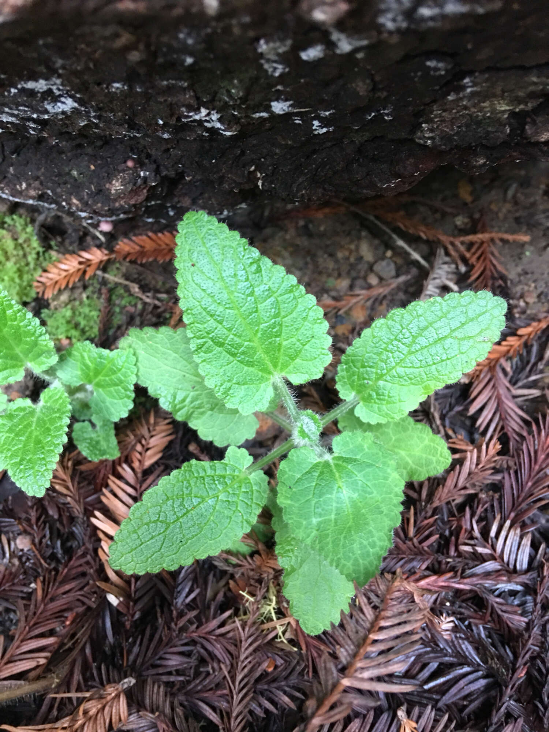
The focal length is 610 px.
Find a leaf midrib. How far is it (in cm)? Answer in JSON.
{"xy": [235, 302], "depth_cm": 15.8}
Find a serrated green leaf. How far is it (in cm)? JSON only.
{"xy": [244, 315], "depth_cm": 16.0}
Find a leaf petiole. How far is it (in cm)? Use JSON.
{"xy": [286, 399], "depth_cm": 17.5}
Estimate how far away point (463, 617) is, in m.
0.166
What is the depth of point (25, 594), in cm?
17.6
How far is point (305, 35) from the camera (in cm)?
12.1
